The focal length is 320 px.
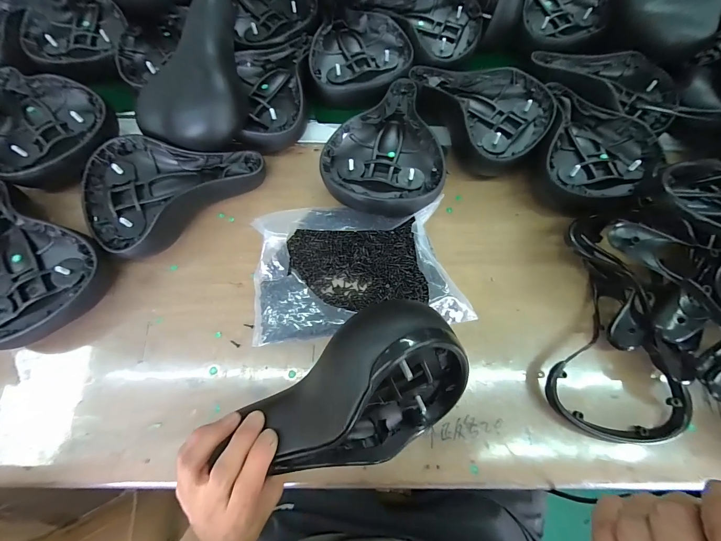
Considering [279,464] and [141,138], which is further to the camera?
[141,138]

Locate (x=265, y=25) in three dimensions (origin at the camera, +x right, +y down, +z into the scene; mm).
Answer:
(-169, -434, 560)

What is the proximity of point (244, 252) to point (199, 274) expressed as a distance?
7.0 cm

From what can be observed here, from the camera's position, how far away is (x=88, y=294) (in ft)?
1.365

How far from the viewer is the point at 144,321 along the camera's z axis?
447 mm

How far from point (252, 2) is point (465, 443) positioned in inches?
32.34

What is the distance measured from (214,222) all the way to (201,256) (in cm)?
5.8

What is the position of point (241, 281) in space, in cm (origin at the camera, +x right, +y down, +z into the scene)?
(-17.5, 1.7, 46.3)

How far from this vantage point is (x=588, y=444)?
399 mm

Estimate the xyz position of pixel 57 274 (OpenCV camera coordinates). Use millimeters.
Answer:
(-392, 5, 408)

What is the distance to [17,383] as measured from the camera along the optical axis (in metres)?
0.422

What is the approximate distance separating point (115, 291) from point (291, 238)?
0.266m

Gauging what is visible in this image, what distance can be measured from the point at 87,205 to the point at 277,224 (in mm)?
258

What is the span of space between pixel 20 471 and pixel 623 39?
1.113 m

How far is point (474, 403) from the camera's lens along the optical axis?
1.365 ft

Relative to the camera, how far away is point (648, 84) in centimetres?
54.2

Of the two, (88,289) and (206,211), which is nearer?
(88,289)

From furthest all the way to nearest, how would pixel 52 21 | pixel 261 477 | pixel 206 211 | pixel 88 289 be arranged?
pixel 52 21 → pixel 206 211 → pixel 88 289 → pixel 261 477

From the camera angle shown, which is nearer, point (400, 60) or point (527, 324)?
point (527, 324)

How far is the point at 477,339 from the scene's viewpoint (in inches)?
17.19

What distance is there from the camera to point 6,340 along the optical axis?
383 millimetres

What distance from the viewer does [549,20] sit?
1.866ft

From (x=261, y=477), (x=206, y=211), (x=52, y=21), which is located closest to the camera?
(x=261, y=477)
